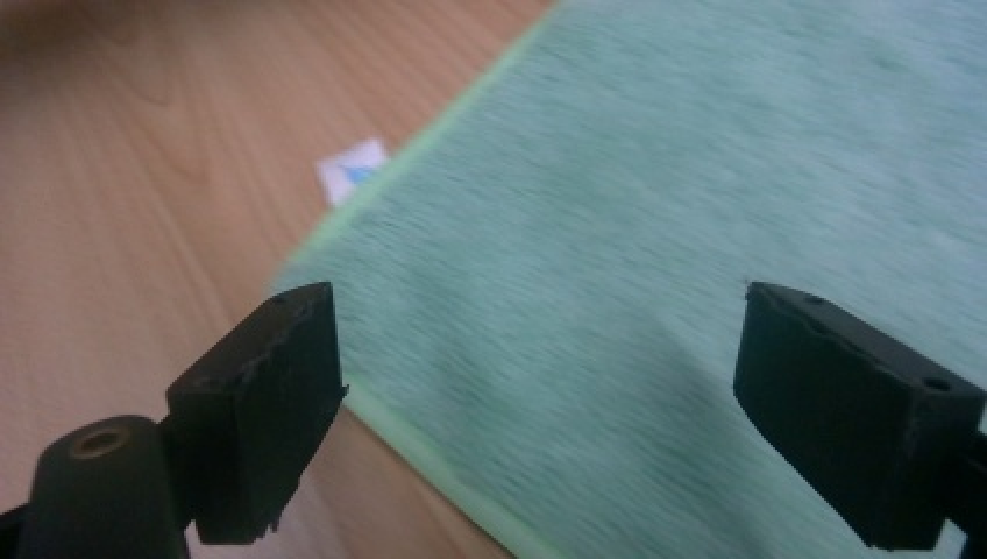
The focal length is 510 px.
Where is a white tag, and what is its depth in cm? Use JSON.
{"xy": [343, 168], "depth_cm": 15.5}
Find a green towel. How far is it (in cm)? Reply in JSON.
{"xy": [694, 147], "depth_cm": 14.8}
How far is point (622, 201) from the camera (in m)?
0.142
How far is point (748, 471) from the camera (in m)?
0.110
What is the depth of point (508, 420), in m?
0.119
